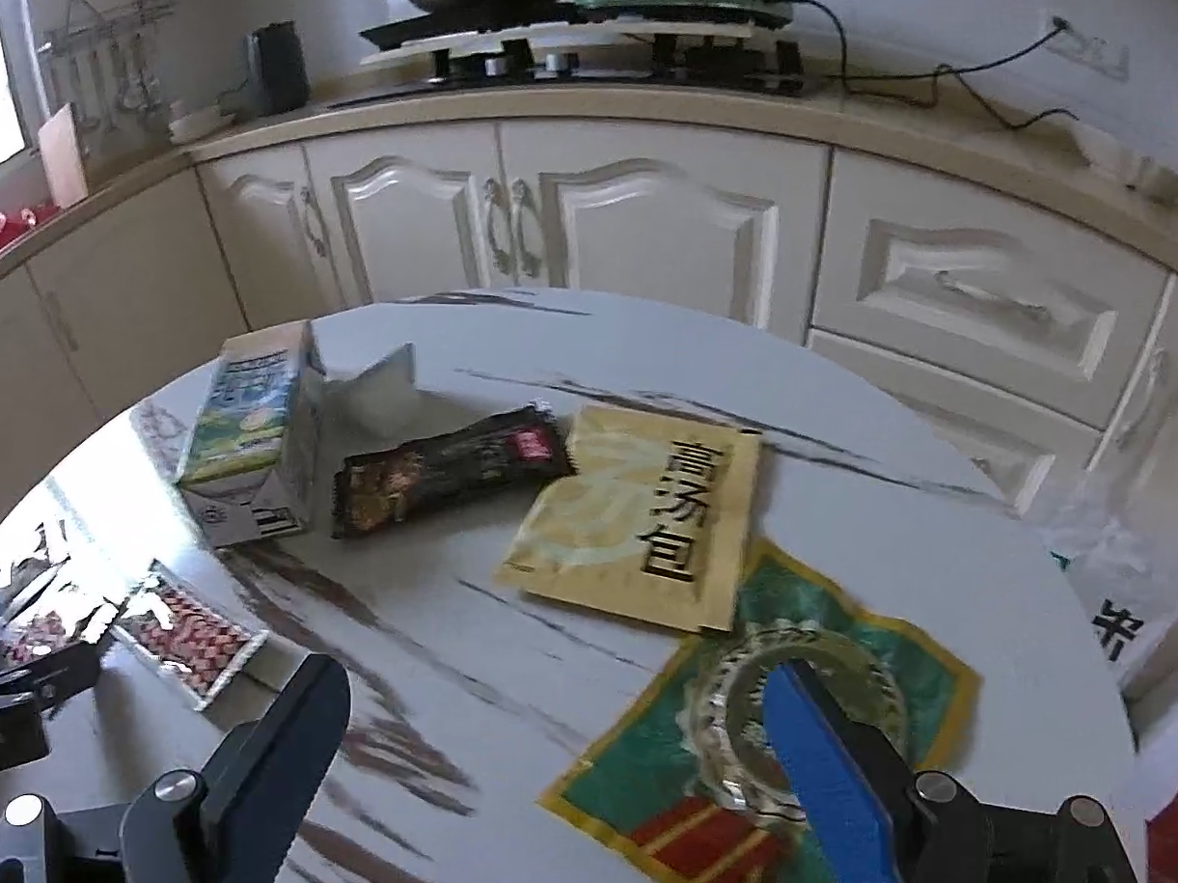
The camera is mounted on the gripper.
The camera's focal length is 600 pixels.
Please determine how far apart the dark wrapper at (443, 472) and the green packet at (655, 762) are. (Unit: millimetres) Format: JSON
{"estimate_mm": 136}
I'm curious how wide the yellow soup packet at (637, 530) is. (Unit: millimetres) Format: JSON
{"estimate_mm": 78}
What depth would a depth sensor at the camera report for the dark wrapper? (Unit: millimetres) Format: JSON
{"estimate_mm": 231}
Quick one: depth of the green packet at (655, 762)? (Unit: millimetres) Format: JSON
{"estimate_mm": 148}
